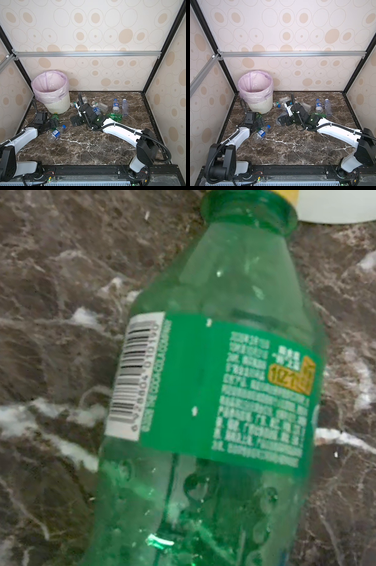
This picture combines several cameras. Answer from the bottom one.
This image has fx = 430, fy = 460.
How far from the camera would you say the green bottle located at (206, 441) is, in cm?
It's about 10.1 cm away.

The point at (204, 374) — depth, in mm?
That's 103 mm.

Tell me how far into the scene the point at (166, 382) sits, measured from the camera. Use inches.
About 4.1 in.

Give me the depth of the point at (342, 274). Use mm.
Estimated at 180 mm.

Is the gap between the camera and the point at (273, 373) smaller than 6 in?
Yes

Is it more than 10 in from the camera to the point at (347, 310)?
No

